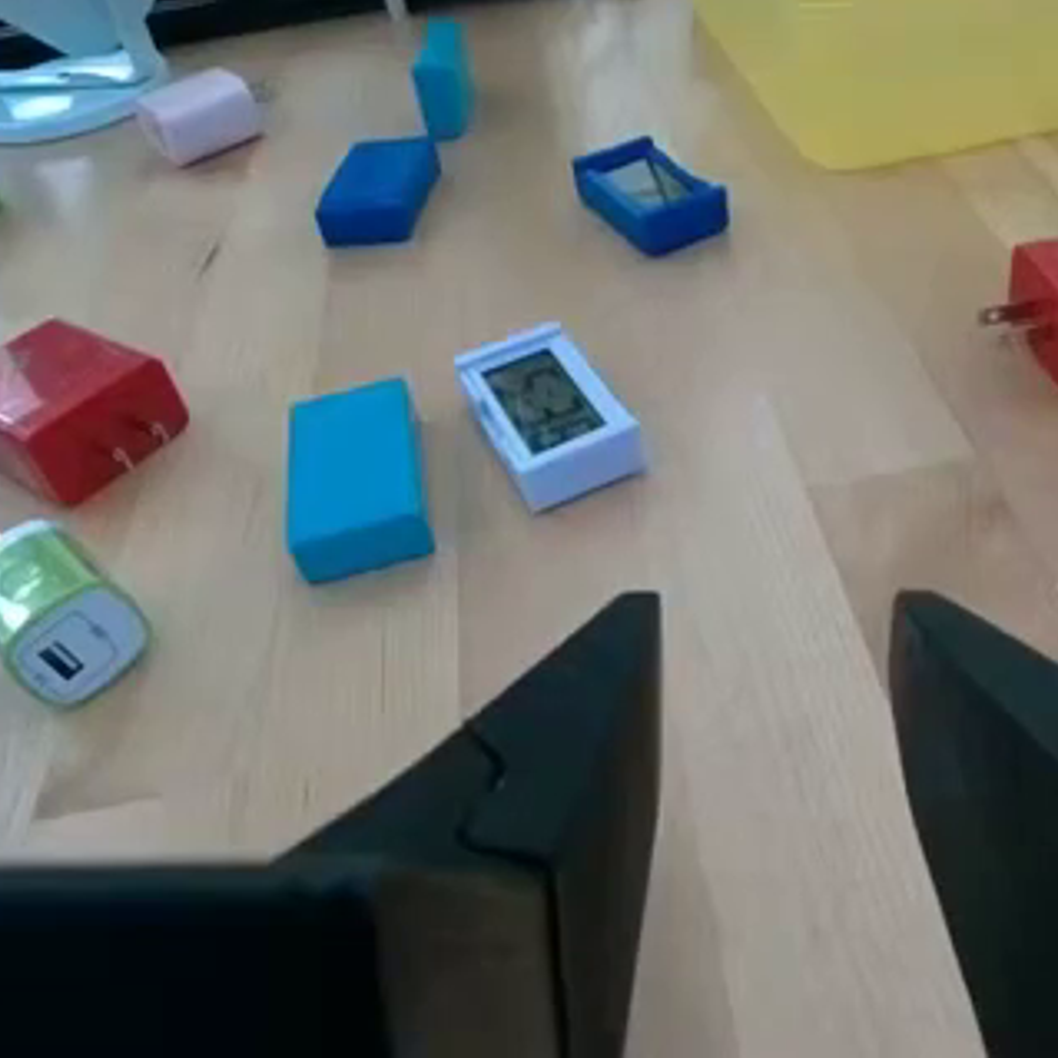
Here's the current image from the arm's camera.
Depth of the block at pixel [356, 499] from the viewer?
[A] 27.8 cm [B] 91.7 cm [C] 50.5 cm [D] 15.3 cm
[A] 27.8 cm
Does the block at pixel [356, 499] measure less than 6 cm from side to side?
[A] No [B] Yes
[B] Yes
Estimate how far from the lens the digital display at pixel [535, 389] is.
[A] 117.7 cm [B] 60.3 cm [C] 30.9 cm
[C] 30.9 cm
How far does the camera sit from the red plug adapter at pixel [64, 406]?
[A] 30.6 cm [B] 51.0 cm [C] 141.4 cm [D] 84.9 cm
[A] 30.6 cm
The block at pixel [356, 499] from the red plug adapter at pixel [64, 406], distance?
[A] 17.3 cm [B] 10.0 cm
[B] 10.0 cm
